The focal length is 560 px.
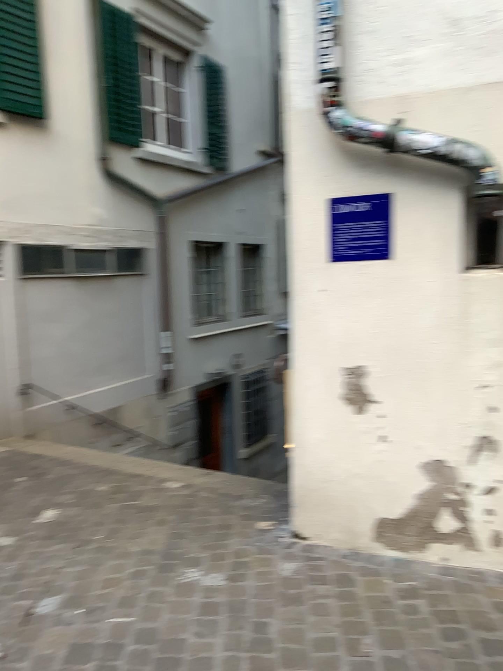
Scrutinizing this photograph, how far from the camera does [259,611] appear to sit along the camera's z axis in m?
2.13

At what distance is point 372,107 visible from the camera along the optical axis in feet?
7.83

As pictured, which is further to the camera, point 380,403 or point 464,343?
point 380,403

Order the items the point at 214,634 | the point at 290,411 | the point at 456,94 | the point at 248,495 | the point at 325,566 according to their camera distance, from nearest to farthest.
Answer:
1. the point at 214,634
2. the point at 456,94
3. the point at 325,566
4. the point at 290,411
5. the point at 248,495

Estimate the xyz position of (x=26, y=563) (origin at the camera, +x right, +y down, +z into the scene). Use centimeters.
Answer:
(-99, 104, 247)

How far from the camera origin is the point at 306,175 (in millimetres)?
2510

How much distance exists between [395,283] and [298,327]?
1.59 ft

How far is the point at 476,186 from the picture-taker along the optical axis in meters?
2.19

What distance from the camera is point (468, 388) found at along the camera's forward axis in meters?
2.34

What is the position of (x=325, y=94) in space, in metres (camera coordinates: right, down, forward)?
(0.33, -1.02, 2.45)

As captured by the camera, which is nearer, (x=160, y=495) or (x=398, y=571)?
(x=398, y=571)

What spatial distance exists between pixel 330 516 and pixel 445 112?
6.01ft

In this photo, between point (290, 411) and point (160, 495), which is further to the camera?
point (160, 495)

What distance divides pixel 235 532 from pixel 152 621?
0.75 metres

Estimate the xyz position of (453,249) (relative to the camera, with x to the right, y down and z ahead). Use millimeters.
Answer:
(838, -327, 2314)

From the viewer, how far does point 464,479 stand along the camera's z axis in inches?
93.4

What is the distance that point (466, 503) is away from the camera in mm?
2377

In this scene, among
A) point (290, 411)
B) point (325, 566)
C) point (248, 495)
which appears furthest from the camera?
point (248, 495)

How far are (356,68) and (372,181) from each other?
1.58 ft

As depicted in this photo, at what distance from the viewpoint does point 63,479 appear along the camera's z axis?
3617 millimetres

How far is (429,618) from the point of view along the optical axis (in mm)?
2062

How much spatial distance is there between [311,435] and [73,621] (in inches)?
48.6

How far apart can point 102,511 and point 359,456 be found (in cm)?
146
